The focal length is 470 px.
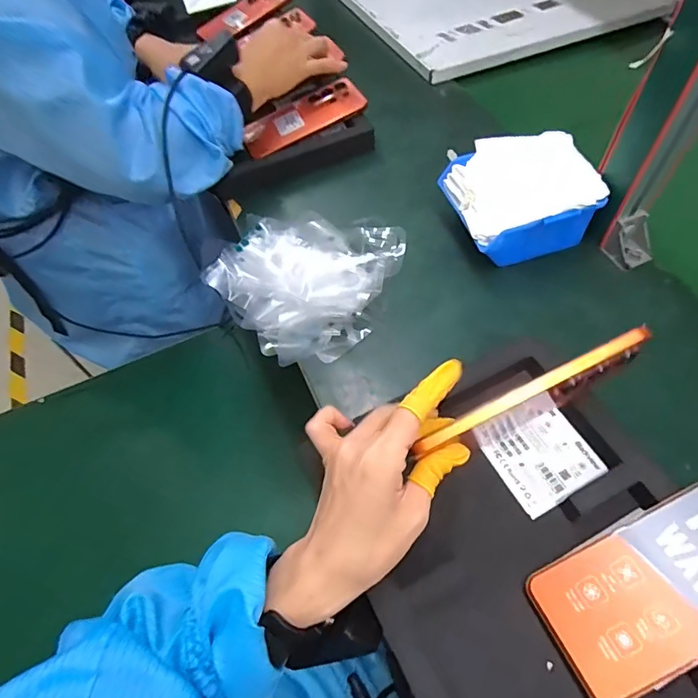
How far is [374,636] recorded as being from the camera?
0.999 feet

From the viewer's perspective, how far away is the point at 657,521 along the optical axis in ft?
1.007

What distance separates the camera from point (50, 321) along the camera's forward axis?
795mm

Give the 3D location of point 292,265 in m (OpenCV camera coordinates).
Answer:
(-0.062, -0.091, 0.515)

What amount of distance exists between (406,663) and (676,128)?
464 millimetres

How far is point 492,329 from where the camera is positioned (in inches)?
18.86

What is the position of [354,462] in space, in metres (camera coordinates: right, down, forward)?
(0.004, 0.067, 0.280)

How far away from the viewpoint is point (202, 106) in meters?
0.538

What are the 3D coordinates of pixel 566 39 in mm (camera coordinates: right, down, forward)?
(330, -470, 718)

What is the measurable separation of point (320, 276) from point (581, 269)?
0.274 meters

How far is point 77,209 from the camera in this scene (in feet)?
2.113

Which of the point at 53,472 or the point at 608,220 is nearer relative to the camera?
the point at 608,220

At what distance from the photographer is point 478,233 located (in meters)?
0.480

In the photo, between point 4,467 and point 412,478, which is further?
point 4,467

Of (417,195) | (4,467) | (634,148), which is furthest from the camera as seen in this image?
(4,467)

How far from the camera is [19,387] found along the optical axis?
1.339m

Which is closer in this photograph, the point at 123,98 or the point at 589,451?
the point at 589,451

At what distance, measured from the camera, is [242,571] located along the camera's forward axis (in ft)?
0.890

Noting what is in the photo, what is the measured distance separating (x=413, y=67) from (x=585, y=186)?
36.5 cm

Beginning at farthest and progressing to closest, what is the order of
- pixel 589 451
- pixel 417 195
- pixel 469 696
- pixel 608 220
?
pixel 417 195 → pixel 608 220 → pixel 589 451 → pixel 469 696

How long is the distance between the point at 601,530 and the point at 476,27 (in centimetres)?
75.1

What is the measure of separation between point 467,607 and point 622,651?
0.090m

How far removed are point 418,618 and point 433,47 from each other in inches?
29.91
